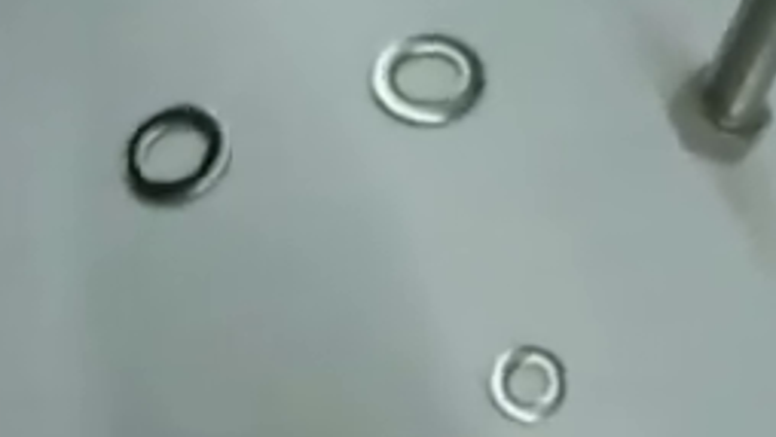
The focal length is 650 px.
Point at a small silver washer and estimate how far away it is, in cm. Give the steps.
Location: (423, 47)
Edges: (371, 79), (484, 79)
Span in the image = 484 - 371 = 113 px
True span ~ 3.5 cm
Distance from the camera = focal length * true span / span in the image = 650 * 3.5 / 113 = 20.1 cm
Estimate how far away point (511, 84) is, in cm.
19.9
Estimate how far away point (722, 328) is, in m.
0.156
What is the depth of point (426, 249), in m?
0.171
